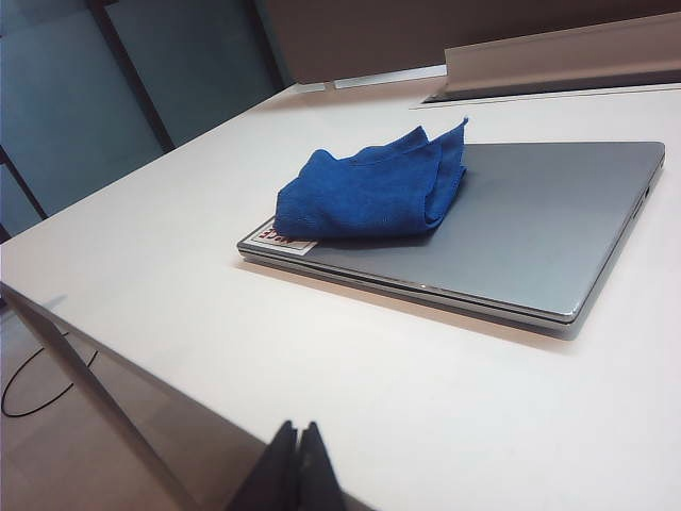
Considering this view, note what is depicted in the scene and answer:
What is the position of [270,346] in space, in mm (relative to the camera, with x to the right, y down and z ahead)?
(-56, 68, 357)

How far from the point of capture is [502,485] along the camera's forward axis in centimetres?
22.2

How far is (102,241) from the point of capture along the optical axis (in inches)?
26.30

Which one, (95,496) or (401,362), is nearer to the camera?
(401,362)

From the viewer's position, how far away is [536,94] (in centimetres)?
65.5

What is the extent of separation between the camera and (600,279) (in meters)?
0.306

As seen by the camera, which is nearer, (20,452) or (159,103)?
(20,452)

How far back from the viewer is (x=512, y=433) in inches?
9.53

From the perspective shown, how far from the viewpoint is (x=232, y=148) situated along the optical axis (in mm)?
894

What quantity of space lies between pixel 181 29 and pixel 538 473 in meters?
2.599

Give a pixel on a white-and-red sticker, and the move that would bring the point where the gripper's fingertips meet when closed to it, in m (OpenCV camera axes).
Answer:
(282, 241), offset (-0.052, -0.049, 0.363)

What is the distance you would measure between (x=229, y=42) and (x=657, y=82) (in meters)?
2.365

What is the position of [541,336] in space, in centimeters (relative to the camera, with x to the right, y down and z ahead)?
(11.6, 4.9, 29.0)

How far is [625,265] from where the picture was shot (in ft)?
1.057

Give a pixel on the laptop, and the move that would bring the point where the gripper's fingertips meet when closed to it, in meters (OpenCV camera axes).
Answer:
[531,224], offset (0.147, -0.059, 0.267)

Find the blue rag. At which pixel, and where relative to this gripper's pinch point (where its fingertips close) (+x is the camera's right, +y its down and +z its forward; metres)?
(372, 192), offset (0.033, -0.095, 0.354)

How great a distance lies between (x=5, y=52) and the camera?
1.942 metres

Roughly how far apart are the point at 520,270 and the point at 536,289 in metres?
0.022

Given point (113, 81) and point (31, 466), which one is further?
point (113, 81)

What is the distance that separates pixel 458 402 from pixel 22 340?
2.300m
